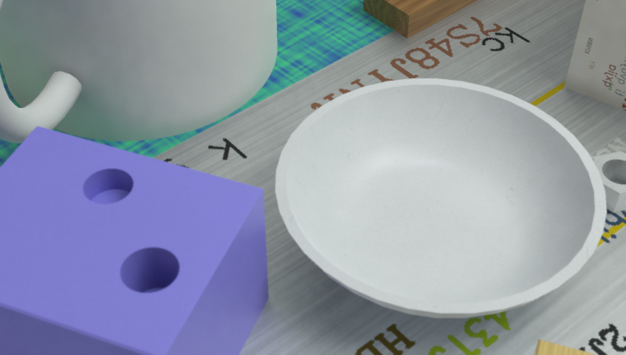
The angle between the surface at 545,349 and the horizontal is 0°.
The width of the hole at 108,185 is 0.012 m.
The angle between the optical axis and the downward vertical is 45°.
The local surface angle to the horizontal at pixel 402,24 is 90°.
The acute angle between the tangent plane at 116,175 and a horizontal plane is 90°.
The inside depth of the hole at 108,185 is 0.007 m.
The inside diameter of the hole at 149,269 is 0.013 m.
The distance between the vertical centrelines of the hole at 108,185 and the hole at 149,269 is 0.029 m.
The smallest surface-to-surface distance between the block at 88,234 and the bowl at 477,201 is 0.007 m.
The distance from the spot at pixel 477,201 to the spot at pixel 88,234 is 0.118 m.
